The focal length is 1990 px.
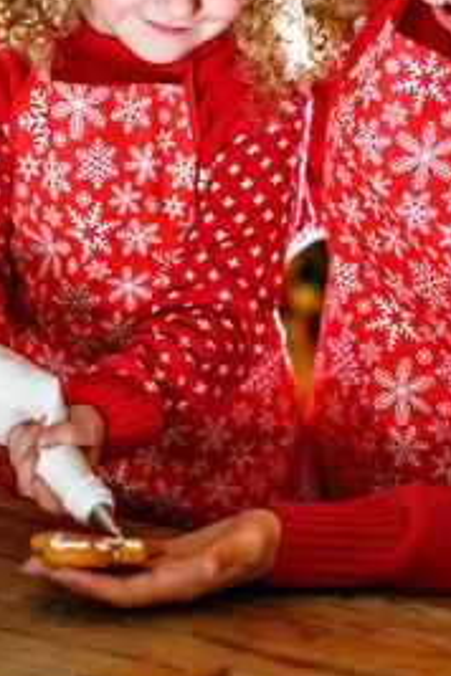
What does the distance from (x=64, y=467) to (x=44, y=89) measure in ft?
1.78

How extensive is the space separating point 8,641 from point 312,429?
2.24ft

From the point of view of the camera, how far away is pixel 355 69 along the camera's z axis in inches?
79.7

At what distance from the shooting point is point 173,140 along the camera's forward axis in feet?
7.03

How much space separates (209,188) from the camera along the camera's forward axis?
83.9 inches

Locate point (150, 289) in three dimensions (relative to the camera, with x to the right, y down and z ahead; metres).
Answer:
(-0.08, -0.05, 2.15)

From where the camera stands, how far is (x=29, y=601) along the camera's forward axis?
5.49 ft

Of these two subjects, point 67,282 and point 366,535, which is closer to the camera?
point 366,535

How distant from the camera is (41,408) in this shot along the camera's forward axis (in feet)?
6.06

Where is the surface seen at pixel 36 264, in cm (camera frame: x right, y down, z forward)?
(-21, -8, 218)

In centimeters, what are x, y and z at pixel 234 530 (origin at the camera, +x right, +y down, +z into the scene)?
(1, 16, 167)

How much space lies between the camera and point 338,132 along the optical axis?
6.64ft

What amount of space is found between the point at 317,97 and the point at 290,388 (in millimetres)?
337

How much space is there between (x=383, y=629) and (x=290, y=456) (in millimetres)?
615

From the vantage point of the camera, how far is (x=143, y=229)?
7.04 feet

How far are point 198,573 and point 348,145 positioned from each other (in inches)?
21.6

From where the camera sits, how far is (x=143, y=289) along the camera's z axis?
2.15 metres

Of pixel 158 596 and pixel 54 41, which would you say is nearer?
pixel 158 596

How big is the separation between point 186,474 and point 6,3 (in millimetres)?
546

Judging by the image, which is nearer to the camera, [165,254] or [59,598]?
[59,598]

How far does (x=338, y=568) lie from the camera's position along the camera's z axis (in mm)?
1684
